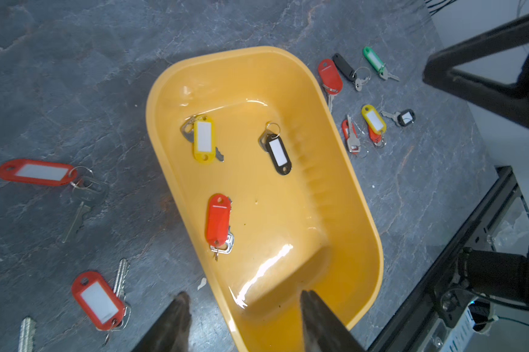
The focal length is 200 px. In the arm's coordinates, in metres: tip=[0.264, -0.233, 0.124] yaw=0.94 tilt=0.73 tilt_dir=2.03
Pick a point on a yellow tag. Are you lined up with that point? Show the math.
Yellow tag: at (370, 114)
Spot straight below the gripper: (216, 272)
Gap right in the picture ≈ 0.251 m
Gap up in the picture ≈ 0.183 m
Picture right, in the arm's axes = (cos(yaw), sin(yaw)) = (cos(0.94), sin(0.94)) = (0.590, 0.808)
Picture up, in the arm's axes = (-sin(yaw), cos(yaw)) = (-0.808, 0.590)
Move = gap right × picture right + gap up × picture up = 0.251 × (0.590, 0.808) + 0.183 × (-0.808, 0.590) = (0.000, 0.311) m
Target = tip + move = (0.264, -0.233) + (0.000, 0.311) = (0.264, 0.078) m
Distance to move = √(0.000² + 0.311²) = 0.311 m
Lined up (within 0.02 m)? 0.311 ≥ 0.02, so no
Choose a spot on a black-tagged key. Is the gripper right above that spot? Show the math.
Black-tagged key: at (275, 146)
Spot straight below the gripper: (216, 272)
Gap right in the picture ≈ 0.083 m
Gap up in the picture ≈ 0.115 m
Picture right, in the arm's axes = (cos(yaw), sin(yaw)) = (cos(0.94), sin(0.94)) = (0.590, 0.808)
Picture up, in the arm's axes = (-sin(yaw), cos(yaw)) = (-0.808, 0.590)
Move = gap right × picture right + gap up × picture up = 0.083 × (0.590, 0.808) + 0.115 × (-0.808, 0.590) = (-0.044, 0.135) m
Target = tip + move = (0.264, -0.233) + (-0.044, 0.135) = (0.220, -0.098) m
Distance to move = √((-0.044)² + 0.135²) = 0.142 m
Lined up (within 0.02 m)? 0.142 ≥ 0.02, so no
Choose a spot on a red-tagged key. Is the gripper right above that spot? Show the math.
Red-tagged key: at (104, 308)
Spot straight below the gripper: (216, 272)
Gap right in the picture ≈ -0.077 m
Gap up in the picture ≈ -0.033 m
Picture right, in the arm's axes = (cos(yaw), sin(yaw)) = (cos(0.94), sin(0.94)) = (0.590, 0.808)
Picture up, in the arm's axes = (-sin(yaw), cos(yaw)) = (-0.808, 0.590)
Move = gap right × picture right + gap up × picture up = -0.077 × (0.590, 0.808) + (-0.033) × (-0.808, 0.590) = (-0.019, -0.082) m
Target = tip + move = (0.264, -0.233) + (-0.019, -0.082) = (0.245, -0.315) m
Distance to move = √((-0.019)² + (-0.082)²) = 0.084 m
Lined up (within 0.02 m)? 0.084 ≥ 0.02, so no
